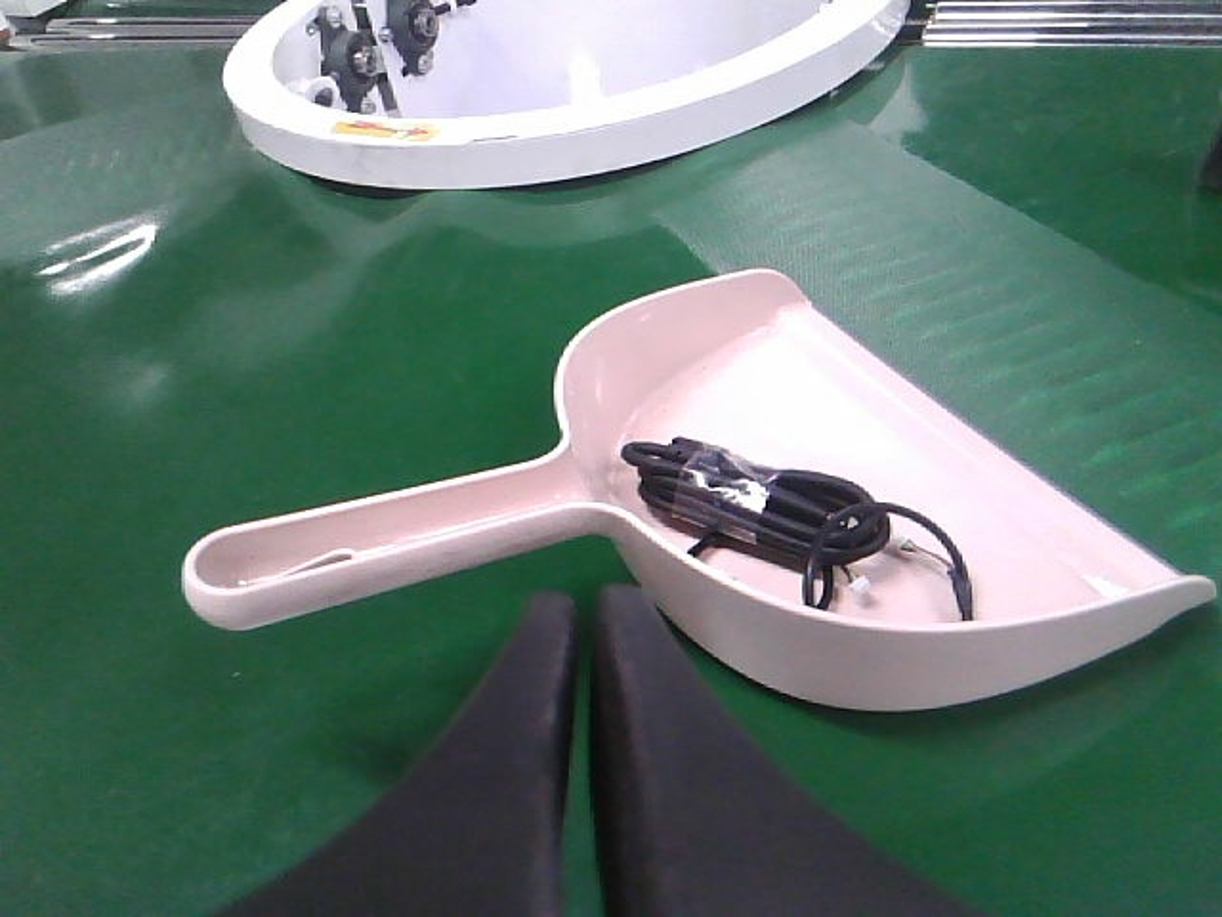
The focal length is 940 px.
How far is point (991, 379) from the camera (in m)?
0.406
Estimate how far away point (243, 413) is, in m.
0.477
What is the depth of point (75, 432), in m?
0.488
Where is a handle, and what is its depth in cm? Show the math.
Position in the image: (252, 574)
Endpoints: (184, 591), (584, 491)
Size in pixels = sqrt((584 - 184)^2 + (591 - 491)^2) = 412 px
Actual size ≈ 12.5 cm
Depth = focal length * actual size / size in pixels = 940 * 12.5 / 412 = 28.5 cm
